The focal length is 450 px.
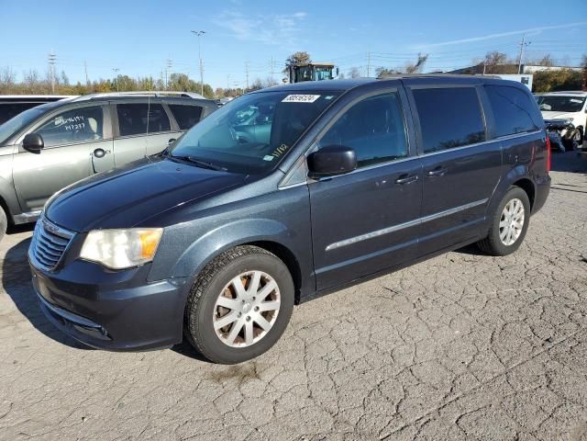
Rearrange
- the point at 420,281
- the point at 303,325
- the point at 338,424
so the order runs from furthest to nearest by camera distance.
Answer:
the point at 420,281, the point at 303,325, the point at 338,424

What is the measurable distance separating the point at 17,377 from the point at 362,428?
7.12 feet

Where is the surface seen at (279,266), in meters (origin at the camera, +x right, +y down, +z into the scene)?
(-0.09, 0.31, 2.96)

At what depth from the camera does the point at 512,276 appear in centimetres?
435

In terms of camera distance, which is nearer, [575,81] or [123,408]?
[123,408]

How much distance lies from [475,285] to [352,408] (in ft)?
7.08

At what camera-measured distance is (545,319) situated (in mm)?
3521

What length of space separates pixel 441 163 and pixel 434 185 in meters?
0.20

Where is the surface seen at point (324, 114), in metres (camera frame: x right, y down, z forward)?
(0.22, -0.77, 3.26)

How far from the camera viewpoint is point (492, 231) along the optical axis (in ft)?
15.0

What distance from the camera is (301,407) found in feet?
8.37

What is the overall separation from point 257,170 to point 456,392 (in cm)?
186

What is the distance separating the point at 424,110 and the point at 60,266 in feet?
9.77

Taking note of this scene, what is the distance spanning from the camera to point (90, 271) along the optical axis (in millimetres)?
2570

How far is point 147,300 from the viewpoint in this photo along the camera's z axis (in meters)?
2.56

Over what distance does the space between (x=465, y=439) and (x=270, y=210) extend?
168 centimetres

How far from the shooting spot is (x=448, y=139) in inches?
156

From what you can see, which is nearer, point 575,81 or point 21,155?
point 21,155

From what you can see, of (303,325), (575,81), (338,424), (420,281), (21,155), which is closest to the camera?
(338,424)

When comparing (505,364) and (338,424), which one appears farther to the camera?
(505,364)

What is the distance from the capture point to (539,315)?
3.58 metres

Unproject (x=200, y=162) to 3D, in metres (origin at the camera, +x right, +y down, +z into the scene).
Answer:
(-0.71, -0.44, 3.43)

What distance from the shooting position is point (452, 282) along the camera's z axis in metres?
4.23
